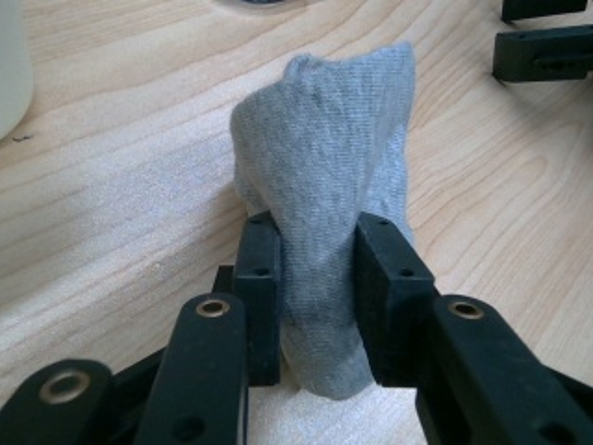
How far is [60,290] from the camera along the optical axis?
0.100m

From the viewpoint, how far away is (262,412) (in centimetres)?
10.7

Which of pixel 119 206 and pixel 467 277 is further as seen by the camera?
pixel 467 277

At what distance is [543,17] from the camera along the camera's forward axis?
252 mm

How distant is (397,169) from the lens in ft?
0.334

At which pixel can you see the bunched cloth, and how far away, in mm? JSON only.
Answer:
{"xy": [328, 167], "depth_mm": 81}

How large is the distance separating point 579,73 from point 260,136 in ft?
0.599

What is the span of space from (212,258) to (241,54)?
0.083m

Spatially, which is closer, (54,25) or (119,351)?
(119,351)

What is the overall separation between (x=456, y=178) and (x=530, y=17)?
13.1 cm

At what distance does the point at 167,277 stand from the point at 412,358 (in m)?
0.068

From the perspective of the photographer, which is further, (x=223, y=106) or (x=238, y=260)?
(x=223, y=106)

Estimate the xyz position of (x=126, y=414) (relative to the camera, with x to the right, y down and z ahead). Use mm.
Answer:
(-26, 29, 60)

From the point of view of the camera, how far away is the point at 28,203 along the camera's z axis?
10.5cm

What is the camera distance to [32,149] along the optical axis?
110 mm

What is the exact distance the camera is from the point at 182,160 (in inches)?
4.99

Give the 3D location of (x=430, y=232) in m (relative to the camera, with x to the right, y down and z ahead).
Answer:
(0.050, 0.004, 0.154)

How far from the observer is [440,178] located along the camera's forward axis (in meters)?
0.167
